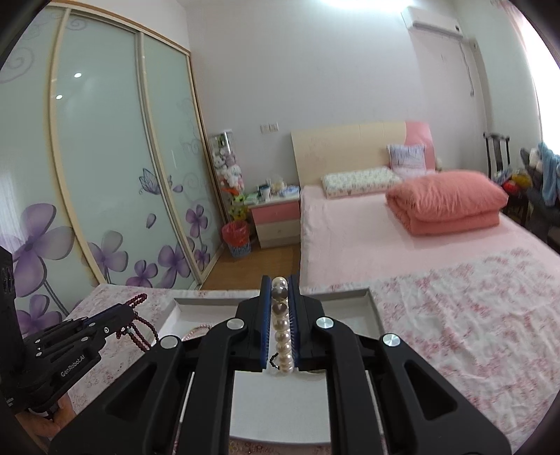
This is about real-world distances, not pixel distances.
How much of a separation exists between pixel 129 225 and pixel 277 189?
135.7cm

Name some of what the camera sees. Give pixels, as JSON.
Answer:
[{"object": "pearl bracelet", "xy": [282, 336]}]

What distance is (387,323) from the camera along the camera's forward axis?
0.25 metres

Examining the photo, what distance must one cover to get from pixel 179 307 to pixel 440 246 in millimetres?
1069

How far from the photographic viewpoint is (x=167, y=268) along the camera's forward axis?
135.4cm

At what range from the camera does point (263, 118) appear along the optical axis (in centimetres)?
193.6

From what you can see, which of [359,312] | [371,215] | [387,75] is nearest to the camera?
[359,312]

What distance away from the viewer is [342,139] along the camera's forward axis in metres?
1.88

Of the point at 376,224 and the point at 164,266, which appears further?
the point at 164,266

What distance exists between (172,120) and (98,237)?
117.7 cm

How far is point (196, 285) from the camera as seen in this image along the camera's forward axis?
5.443 feet

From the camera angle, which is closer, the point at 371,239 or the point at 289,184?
the point at 371,239

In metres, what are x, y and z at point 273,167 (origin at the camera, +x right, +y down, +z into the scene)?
(-0.066, -0.600, 2.126)

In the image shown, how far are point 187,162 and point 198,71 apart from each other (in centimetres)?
110.7

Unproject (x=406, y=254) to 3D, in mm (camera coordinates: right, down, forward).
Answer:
(575, 122, 856)

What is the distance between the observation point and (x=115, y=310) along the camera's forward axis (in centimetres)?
14.1

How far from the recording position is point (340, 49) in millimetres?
1542

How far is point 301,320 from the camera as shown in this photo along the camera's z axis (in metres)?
0.08
